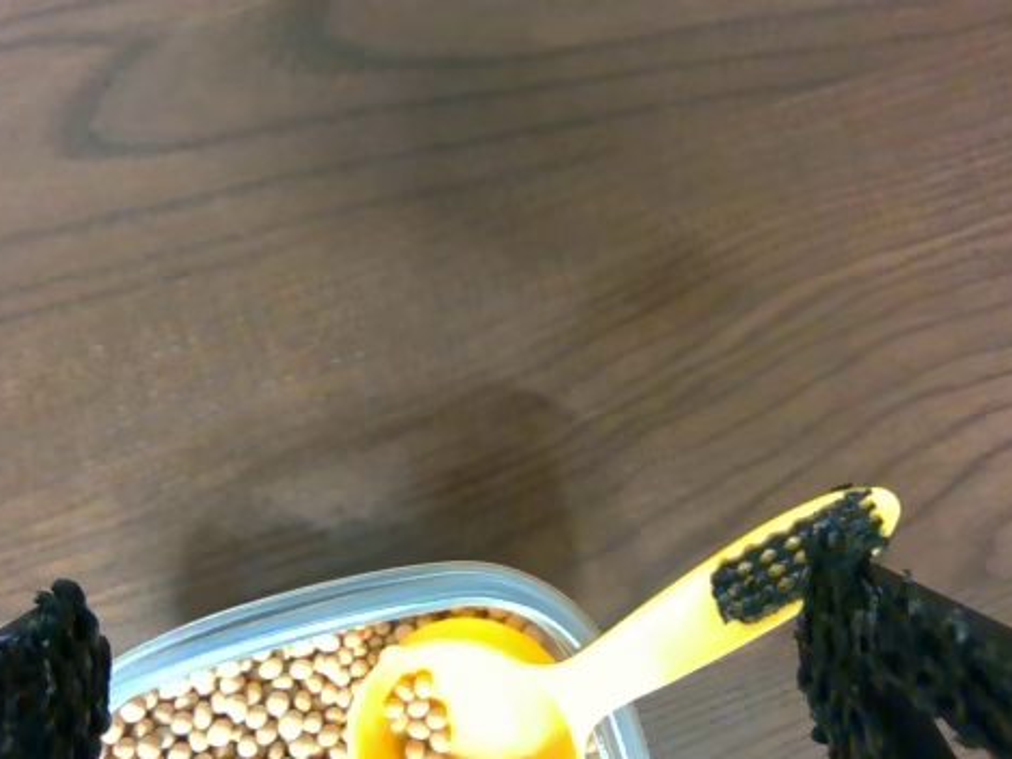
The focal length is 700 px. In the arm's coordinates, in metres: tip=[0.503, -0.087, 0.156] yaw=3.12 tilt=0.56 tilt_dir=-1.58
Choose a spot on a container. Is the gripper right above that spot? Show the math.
Container: at (393, 594)
Going straight down, the gripper lands at: (429, 562)
Error right in the image ≈ -0.010 m
Error up in the image ≈ -0.008 m
Image right, in the arm's axes = (cos(yaw), sin(yaw)) = (cos(3.12), sin(3.12)) = (-1.000, 0.022)
Image up, in the arm's axes = (-sin(yaw), cos(yaw)) = (-0.022, -1.000)
Move = error right × image right + error up × image up = -0.010 × (-1.000, 0.022) + (-0.008) × (-0.022, -1.000) = (0.010, 0.008) m
New position = tip + move = (0.503, -0.087) + (0.010, 0.008) = (0.513, -0.079) m
Length of the move = √(0.010² + 0.008²) = 0.013 m
Lined up (within 0.02 m)? 0.013 < 0.02, so yes
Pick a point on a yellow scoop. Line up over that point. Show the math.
Yellow scoop: at (527, 701)
Going straight down, the gripper lands at: (429, 562)
Error right in the image ≈ 0.026 m
Error up in the image ≈ -0.034 m
Image right, in the arm's axes = (cos(yaw), sin(yaw)) = (cos(3.12), sin(3.12)) = (-1.000, 0.022)
Image up, in the arm's axes = (-sin(yaw), cos(yaw)) = (-0.022, -1.000)
Move = error right × image right + error up × image up = 0.026 × (-1.000, 0.022) + (-0.034) × (-0.022, -1.000) = (-0.025, 0.035) m
New position = tip + move = (0.503, -0.087) + (-0.025, 0.035) = (0.478, -0.052) m
Length of the move = √((-0.025)² + 0.035²) = 0.043 m
Lined up to begin with (within 0.02 m)? 0.043 ≥ 0.02, so no
